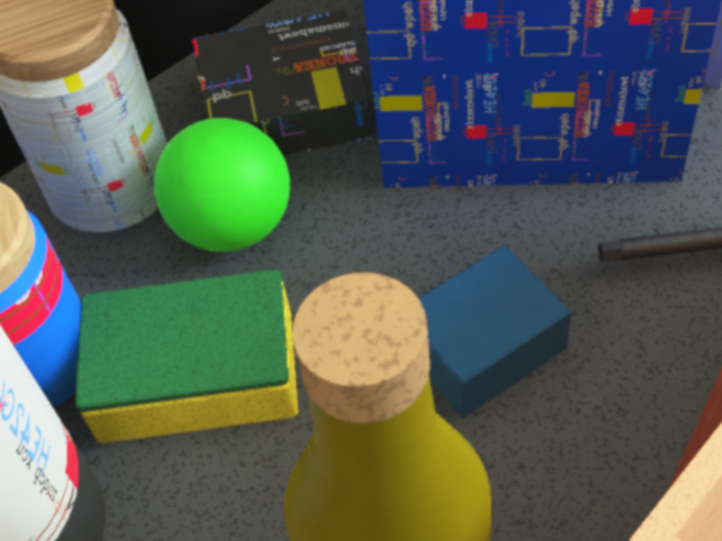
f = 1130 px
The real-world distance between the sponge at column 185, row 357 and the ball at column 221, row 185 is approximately 8.1 cm.
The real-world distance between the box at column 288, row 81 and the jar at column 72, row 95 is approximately 12.7 cm.
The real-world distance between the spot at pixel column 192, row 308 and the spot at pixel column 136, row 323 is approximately 2.5 cm.
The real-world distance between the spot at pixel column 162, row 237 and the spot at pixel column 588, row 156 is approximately 21.4 cm.
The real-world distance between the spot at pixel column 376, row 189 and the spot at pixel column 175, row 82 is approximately 13.9 cm.
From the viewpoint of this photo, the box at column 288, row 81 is 58.4 cm away.
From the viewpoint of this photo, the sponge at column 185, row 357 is 48.6 cm away.
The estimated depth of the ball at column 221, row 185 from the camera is 51.3 cm.
